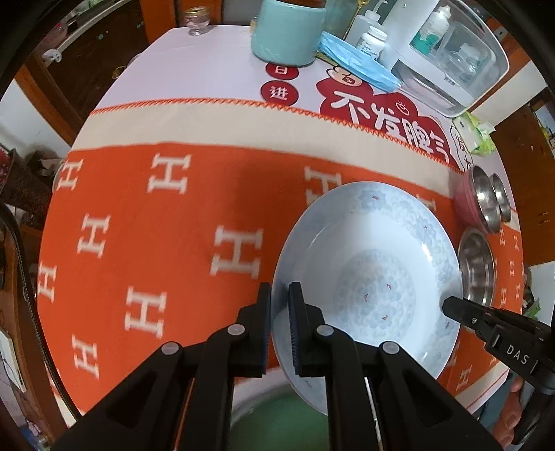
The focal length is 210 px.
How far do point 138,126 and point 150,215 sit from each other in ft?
0.444

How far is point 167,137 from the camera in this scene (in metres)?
0.214

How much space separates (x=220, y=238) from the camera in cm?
20.2

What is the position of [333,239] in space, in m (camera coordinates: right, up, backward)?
(0.041, -0.003, -0.146)

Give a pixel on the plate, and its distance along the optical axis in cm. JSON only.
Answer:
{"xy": [367, 277], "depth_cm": 14.9}

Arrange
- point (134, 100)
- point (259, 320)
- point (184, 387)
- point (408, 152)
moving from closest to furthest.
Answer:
point (184, 387), point (259, 320), point (134, 100), point (408, 152)

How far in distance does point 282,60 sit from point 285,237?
28.9 cm

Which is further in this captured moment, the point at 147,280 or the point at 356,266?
the point at 147,280

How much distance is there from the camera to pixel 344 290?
144mm

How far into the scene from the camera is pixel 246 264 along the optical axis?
20.1 centimetres

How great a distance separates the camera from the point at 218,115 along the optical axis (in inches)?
9.12

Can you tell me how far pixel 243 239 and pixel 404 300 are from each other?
15.9 cm

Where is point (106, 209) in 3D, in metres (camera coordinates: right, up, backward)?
(-0.193, 0.030, -0.185)

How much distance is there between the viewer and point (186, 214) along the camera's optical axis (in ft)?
0.658

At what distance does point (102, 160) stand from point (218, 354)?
0.914ft

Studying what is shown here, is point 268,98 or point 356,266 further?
point 268,98

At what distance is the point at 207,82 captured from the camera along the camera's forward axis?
0.801ft

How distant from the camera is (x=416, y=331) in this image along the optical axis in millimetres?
144
